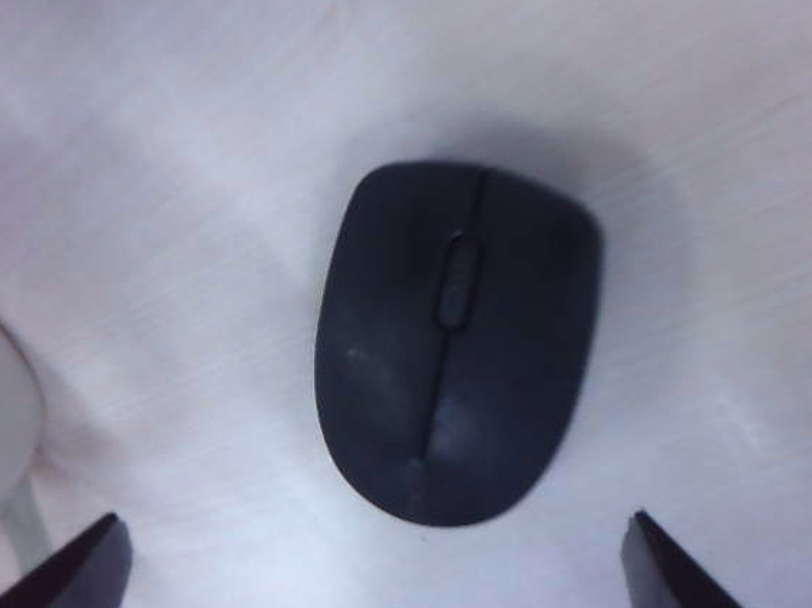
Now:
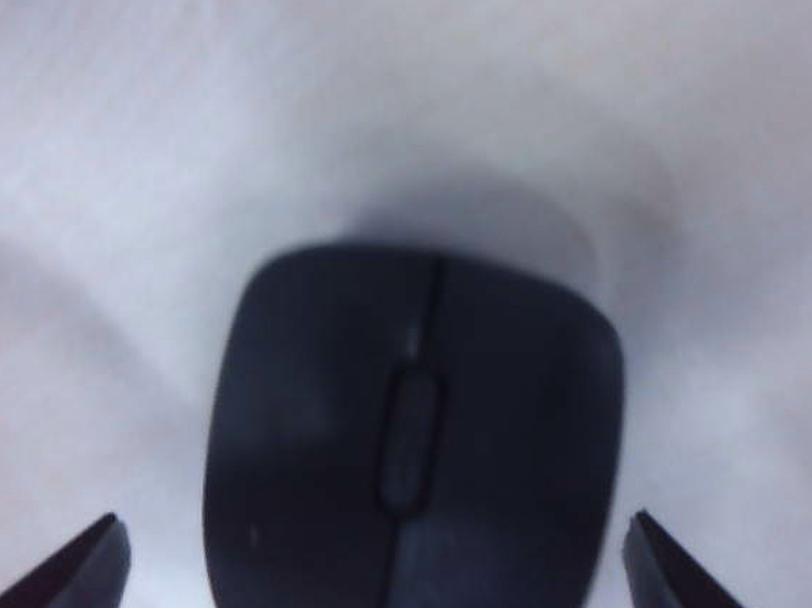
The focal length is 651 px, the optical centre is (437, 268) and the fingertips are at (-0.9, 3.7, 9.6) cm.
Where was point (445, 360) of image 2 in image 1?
[484, 235]
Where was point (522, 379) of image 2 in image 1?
[534, 252]
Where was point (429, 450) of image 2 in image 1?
[471, 294]
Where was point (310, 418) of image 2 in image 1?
[393, 274]
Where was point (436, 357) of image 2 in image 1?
[478, 233]
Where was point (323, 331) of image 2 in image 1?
[405, 216]
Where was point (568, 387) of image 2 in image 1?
[564, 262]
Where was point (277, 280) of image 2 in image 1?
[376, 183]
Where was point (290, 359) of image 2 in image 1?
[382, 234]
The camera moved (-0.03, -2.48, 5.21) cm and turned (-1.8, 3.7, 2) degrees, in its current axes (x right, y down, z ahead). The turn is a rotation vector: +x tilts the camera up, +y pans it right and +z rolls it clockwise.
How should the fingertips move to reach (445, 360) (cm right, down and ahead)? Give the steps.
Match in image 1: (484, 235)
Lens distortion: small
With the camera's turn undone = (484, 235) rotated by (1.8, -3.7, -2) degrees = (440, 214)
Disparity in y = 214 - 360 = -146 px
Pixels from centre = 214 - 268 = -54 px
Depth = (focal length · move down - pixels from centre · move ahead) / disparity = (651 · (-2.48) - (-54) · 5.21) / (-146) = (-1614.48 - (-281.34)) / (-146) = -1333.14 / (-146) = 9.1 cm
Right of the camera = (x - centre x) · depth / focal length = (445 - 437) · 9.1 / 651 = 0.1 cm
Down from the camera = (y - centre y) · depth / focal length = (360 - 268) · 9.1 / 651 = 1.3 cm
Offset = (right, down, depth) - fingertips = (0.1, 1.3, 9.1) - (-0.9, 3.7, 9.6) = (1.0, -2.4, -0.5) cm
Is that point where the fingertips would close? no
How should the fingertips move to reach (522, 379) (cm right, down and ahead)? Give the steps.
Match in image 1: (534, 252)
Lens distortion: small
With the camera's turn undone = (534, 252) rotated by (1.8, -3.7, -2) degrees = (491, 229)
Disparity in y = 229 - 379 = -150 px
Pixels from centre = 229 - 268 = -39 px
Depth = (focal length · move down - pixels from centre · move ahead) / disparity = (651 · (-2.48) - (-39) · 5.21) / (-150) = (-1614.48 - (-203.19)) / (-150) = -1411.29 / (-150) = 9.4 cm
Right of the camera = (x - centre x) · depth / focal length = (522 - 437) · 9.4 / 651 = 1.2 cm
Down from the camera = (y - centre y) · depth / focal length = (379 - 268) · 9.4 / 651 = 1.6 cm
Offset = (right, down, depth) - fingertips = (1.2, 1.6, 9.4) - (-0.9, 3.7, 9.6) = (2.1, -2.1, -0.2) cm
Is that point where the fingertips would close? no
